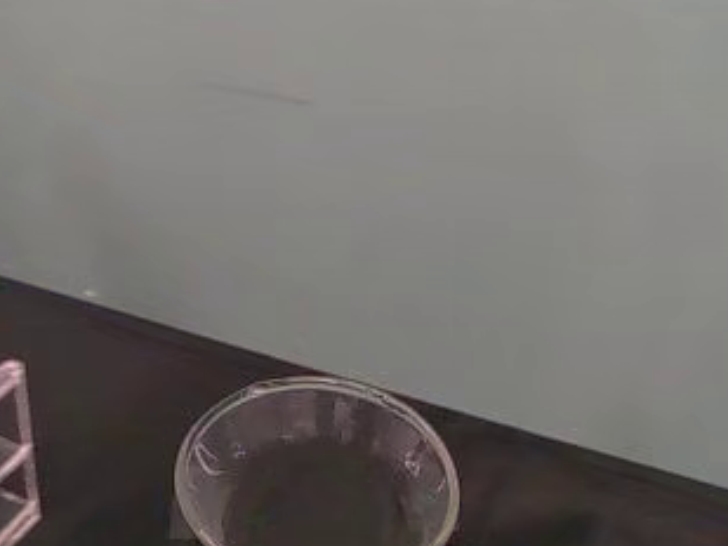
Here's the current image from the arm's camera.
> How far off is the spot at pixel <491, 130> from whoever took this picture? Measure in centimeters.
Somewhere near 75.5cm.
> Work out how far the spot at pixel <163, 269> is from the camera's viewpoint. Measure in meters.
Depth: 0.947m.
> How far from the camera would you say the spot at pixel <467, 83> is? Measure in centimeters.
Looks like 73.9cm.
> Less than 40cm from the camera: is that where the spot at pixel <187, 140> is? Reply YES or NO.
NO
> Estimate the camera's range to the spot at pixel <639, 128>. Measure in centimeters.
That's 71.6cm.
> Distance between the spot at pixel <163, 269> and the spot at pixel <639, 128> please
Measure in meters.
I'd say 0.486m.
